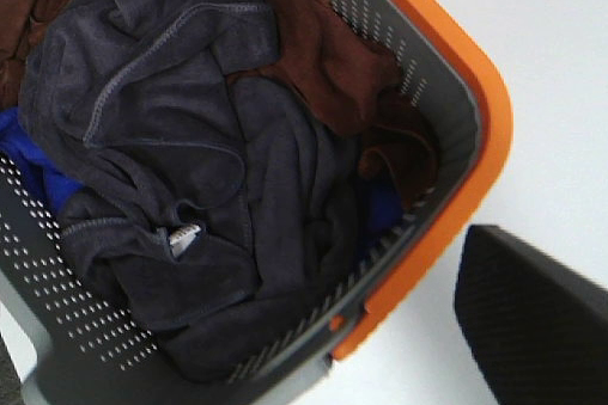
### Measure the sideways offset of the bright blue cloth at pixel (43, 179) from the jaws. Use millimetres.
Left: 132 millimetres

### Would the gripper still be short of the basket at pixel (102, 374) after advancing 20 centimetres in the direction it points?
No

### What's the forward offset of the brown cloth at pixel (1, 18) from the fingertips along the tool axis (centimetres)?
35.7 centimetres

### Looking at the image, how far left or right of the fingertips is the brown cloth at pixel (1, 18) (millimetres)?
Left: 168 millimetres

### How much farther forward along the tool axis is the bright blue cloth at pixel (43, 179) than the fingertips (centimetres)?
29.7 centimetres

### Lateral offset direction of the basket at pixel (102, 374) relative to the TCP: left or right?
Left

